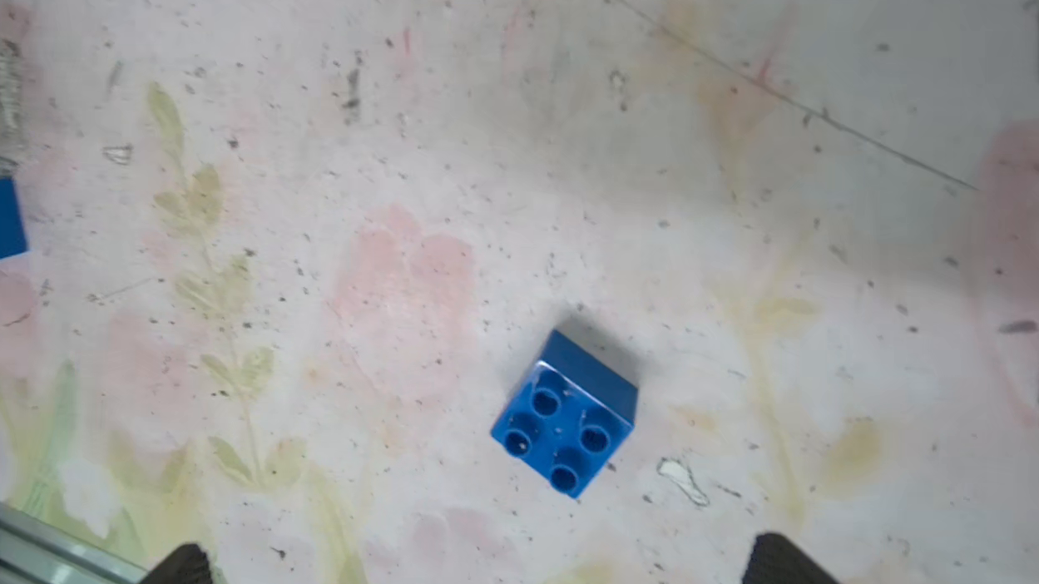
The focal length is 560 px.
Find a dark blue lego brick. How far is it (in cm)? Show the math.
Pixel: (566, 421)
Edges: (530, 467), (604, 364)
Size in the image = sqrt((604 - 530)**2 + (467 - 364)**2) = 127 px
Real size ~ 3.6 cm
Depth = focal length * real size / size in the image = 560 * 3.6 / 127 = 15.9 cm
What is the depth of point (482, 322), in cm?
18.4
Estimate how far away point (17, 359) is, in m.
0.278
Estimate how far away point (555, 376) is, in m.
0.160
